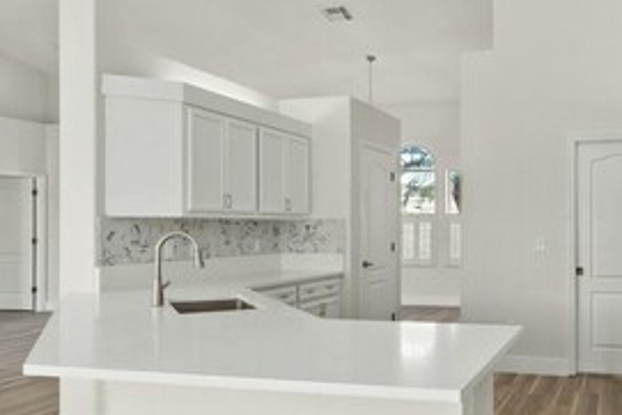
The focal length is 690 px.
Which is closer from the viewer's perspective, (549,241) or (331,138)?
(549,241)

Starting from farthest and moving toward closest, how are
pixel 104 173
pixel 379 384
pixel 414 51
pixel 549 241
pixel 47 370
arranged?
1. pixel 414 51
2. pixel 549 241
3. pixel 104 173
4. pixel 47 370
5. pixel 379 384

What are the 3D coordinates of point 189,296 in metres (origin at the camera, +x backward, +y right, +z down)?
(-3.99, -0.62, 0.49)

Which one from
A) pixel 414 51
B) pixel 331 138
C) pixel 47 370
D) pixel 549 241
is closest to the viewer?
pixel 47 370

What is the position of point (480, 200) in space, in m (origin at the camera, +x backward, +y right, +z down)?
(-5.87, 1.51, -0.06)

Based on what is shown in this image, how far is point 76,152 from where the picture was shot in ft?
15.5

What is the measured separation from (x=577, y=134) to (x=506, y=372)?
213 cm

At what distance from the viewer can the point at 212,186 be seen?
5016 millimetres

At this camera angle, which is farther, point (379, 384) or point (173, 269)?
point (173, 269)

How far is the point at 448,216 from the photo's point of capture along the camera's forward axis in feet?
35.1

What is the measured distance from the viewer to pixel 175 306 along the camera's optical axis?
3.65 meters

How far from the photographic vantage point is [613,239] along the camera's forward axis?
5.36 meters

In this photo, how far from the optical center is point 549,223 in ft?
18.3

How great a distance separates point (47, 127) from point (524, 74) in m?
7.60

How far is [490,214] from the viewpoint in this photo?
5823 millimetres

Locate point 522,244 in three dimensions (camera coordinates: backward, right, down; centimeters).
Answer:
(-569, 183, 32)

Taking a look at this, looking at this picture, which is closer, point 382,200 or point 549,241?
point 549,241

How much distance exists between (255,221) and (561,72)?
9.65ft

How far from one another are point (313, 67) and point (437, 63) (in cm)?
165

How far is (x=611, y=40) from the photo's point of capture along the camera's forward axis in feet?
17.6

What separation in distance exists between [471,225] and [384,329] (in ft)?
12.4

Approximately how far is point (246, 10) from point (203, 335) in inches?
229

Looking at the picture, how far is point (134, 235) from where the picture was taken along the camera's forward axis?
497 centimetres
